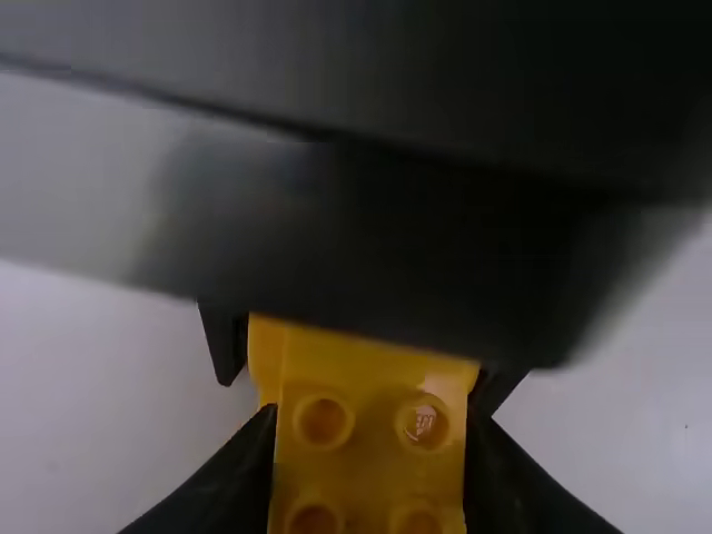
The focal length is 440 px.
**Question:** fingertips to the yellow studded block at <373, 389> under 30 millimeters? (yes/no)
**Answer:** Yes

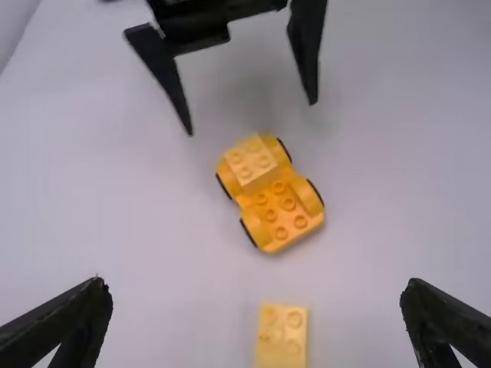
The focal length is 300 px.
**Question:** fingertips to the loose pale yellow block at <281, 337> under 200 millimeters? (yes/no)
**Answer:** Yes

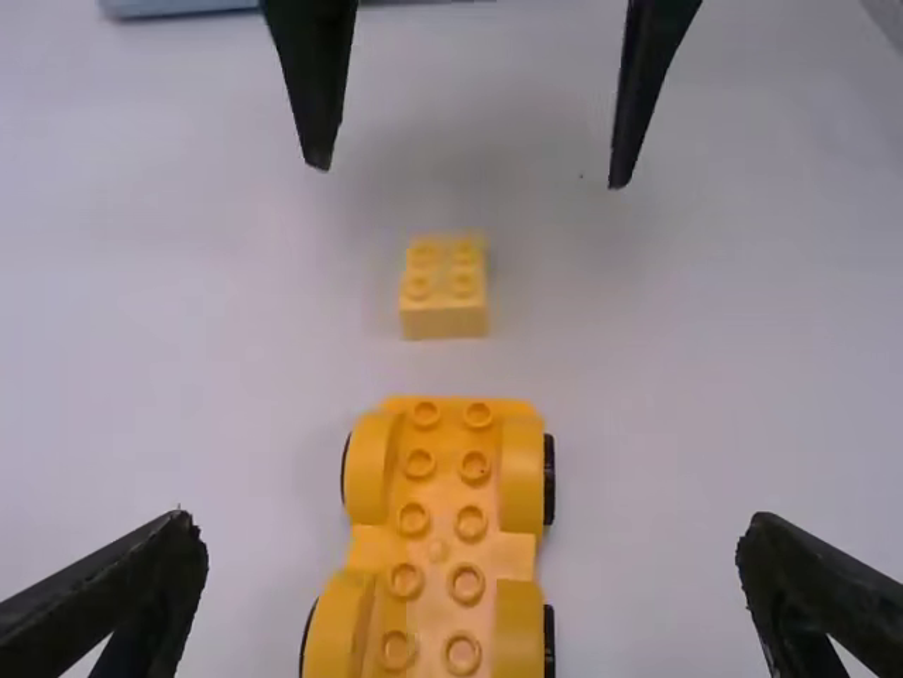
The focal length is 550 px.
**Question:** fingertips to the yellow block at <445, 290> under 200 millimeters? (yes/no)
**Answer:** Yes

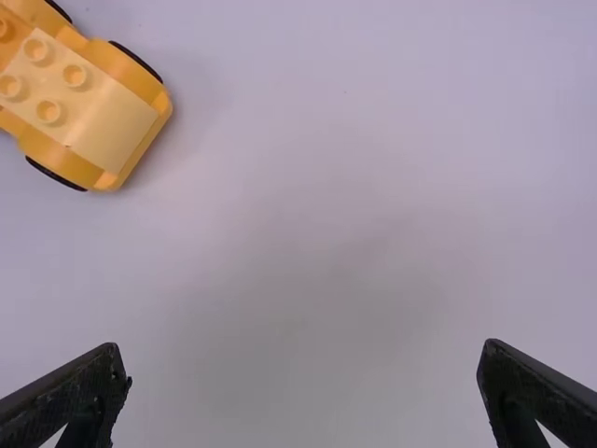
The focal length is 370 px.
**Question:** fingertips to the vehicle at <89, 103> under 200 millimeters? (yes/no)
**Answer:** Yes

